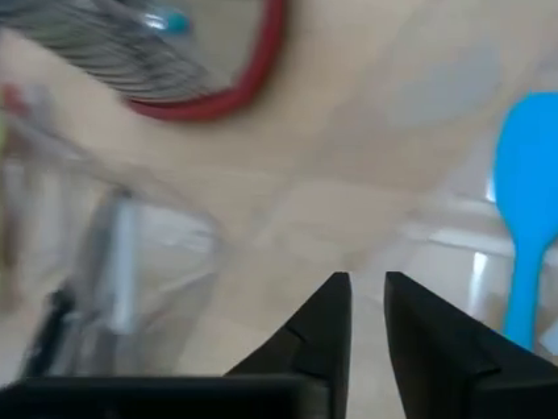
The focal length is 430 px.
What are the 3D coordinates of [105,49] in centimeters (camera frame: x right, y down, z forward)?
(-9.9, -9.2, 25.6)

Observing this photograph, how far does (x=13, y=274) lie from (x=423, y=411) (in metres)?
0.465

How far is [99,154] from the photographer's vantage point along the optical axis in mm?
395

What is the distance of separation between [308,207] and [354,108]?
0.209 ft

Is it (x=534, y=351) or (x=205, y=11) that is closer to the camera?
(x=534, y=351)

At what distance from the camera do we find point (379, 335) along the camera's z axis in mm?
212

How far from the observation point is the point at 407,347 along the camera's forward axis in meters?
0.081

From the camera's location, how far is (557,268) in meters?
0.167

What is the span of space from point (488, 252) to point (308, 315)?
14.1 cm

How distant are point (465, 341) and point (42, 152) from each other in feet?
1.571

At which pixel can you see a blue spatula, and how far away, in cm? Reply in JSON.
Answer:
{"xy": [538, 174], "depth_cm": 17.3}

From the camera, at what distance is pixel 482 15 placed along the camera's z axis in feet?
0.685

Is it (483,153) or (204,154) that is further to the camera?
(204,154)

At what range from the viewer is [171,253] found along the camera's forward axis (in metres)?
0.317

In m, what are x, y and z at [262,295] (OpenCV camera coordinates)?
(-0.009, 0.053, 0.261)

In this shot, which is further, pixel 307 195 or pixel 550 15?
pixel 307 195

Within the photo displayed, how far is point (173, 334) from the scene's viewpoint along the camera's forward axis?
0.302 m

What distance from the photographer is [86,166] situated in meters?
0.404
